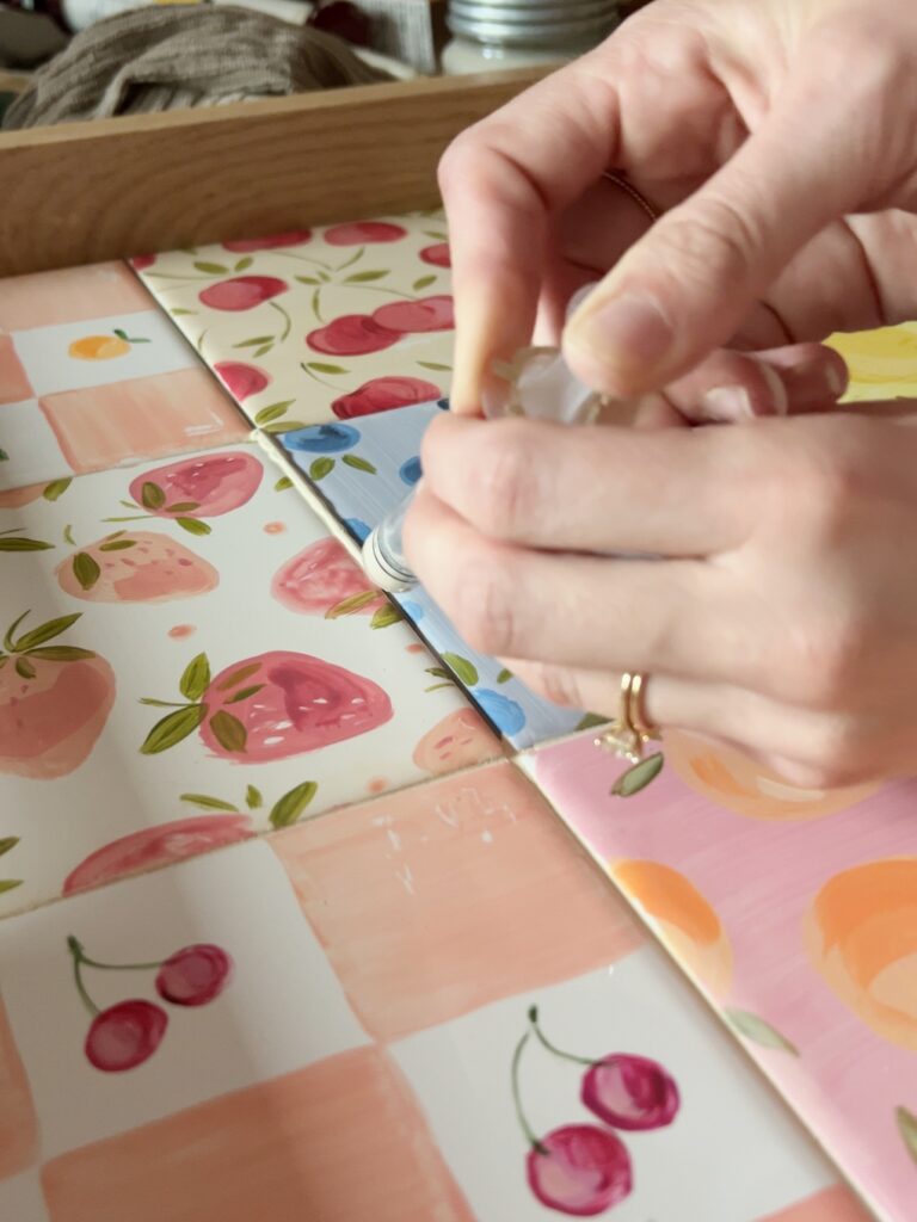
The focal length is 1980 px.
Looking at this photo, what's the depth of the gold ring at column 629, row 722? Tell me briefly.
The depth is 313 millimetres.
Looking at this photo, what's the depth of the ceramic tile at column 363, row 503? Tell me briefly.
The depth is 404 millimetres.
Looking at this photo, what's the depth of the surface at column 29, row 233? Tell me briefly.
The depth is 526 millimetres.
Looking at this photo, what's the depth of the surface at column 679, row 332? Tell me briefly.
The depth is 283 millimetres.
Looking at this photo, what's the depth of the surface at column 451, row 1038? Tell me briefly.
The depth is 288 millimetres.
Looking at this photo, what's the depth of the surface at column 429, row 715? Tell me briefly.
The depth is 346 millimetres.
